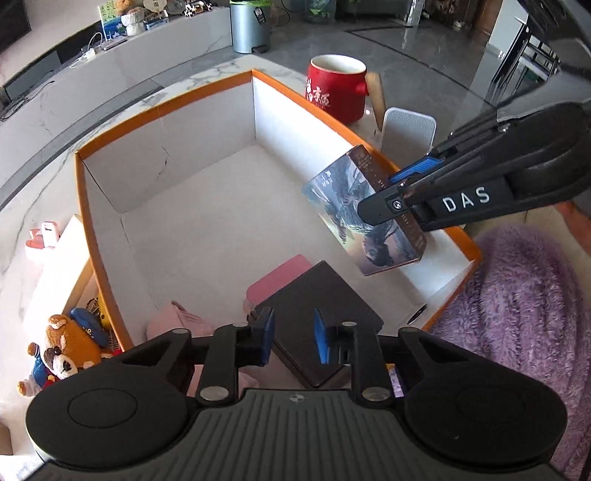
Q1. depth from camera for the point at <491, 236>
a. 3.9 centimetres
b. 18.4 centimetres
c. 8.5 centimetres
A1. b

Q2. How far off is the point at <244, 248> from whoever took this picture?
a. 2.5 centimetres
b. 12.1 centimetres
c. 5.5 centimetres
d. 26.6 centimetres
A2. d

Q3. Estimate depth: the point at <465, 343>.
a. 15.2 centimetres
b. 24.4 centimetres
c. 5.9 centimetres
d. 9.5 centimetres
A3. a

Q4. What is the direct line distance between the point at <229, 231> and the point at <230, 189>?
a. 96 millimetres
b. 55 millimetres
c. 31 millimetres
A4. b

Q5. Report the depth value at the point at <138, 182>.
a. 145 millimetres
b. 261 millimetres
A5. b

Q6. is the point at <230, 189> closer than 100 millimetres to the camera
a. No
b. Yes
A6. a

